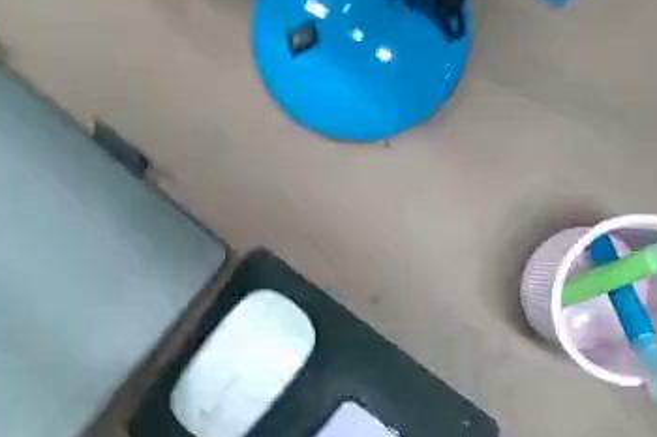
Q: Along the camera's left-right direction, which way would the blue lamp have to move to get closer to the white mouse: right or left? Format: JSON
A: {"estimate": "left"}
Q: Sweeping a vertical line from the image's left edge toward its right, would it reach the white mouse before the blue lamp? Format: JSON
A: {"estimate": "yes"}
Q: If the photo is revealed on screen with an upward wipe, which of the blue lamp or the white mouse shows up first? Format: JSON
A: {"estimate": "the white mouse"}
